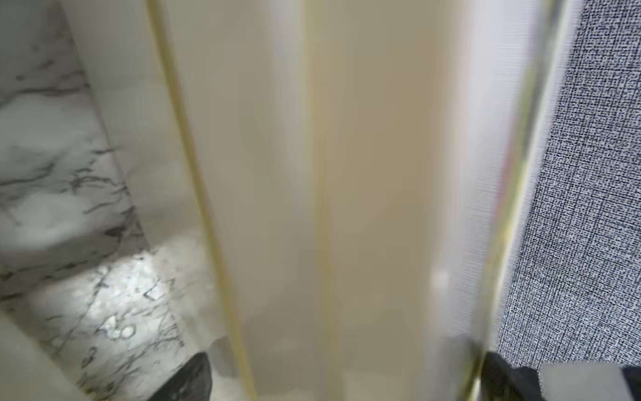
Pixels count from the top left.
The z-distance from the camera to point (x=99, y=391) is 12 centimeters.
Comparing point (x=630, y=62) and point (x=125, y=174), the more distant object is point (x=630, y=62).
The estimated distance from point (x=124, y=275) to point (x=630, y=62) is 54 centimeters.
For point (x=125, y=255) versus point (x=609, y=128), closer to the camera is point (x=125, y=255).
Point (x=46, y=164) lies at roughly 9 centimeters from the camera.
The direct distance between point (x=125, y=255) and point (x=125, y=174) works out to 3 centimeters.
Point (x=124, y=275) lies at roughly 11 centimeters from the camera.
